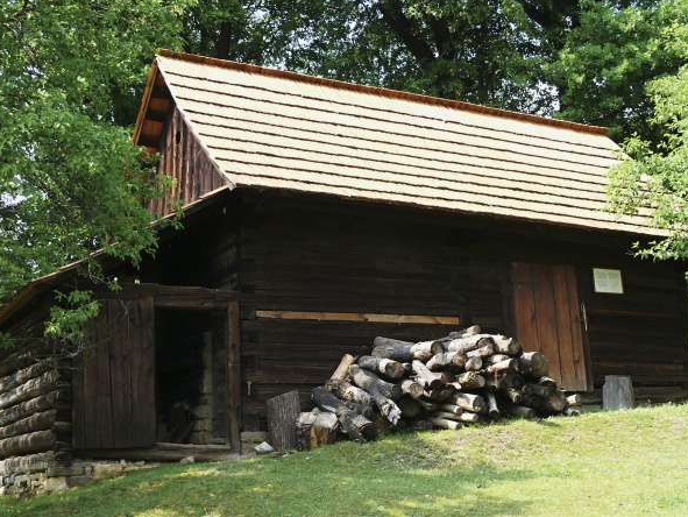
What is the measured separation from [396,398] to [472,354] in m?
1.21

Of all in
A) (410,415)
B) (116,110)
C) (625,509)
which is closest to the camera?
(625,509)

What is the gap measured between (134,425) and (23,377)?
225 centimetres

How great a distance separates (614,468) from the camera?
10106mm

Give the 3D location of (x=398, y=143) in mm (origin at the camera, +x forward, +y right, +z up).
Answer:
(15779, 970, 2027)

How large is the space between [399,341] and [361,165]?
294cm

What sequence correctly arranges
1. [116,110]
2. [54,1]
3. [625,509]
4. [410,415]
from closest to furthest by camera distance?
[625,509]
[54,1]
[410,415]
[116,110]

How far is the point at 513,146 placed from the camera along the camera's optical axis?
692 inches

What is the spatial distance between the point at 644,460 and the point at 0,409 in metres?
9.30

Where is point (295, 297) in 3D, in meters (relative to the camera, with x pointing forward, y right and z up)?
(13.03, -0.71, -0.57)

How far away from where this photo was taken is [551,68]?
27.8 m

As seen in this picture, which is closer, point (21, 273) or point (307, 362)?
point (21, 273)

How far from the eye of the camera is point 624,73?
26.8 metres

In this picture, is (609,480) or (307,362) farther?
(307,362)

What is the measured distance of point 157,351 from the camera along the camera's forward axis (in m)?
15.3

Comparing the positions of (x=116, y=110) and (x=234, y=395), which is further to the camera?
(x=116, y=110)

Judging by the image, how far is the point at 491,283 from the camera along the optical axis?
48.5 feet

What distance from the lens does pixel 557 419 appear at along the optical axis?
1250 centimetres

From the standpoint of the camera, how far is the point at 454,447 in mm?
11001

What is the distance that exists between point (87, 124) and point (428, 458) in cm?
545

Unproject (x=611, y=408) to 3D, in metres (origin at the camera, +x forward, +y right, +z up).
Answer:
(14.65, 4.46, -2.49)

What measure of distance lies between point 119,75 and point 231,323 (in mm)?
3606

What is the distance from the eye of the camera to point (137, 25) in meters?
11.5
